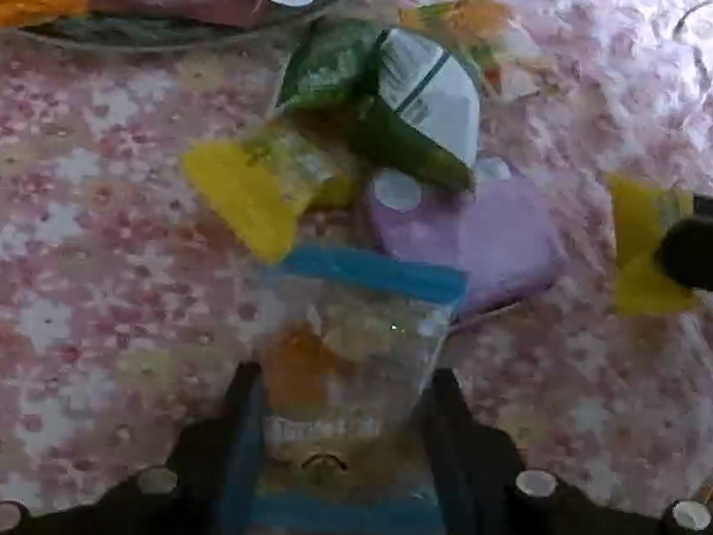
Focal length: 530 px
the green packet at pixel (397, 94) long side - 55 mm.
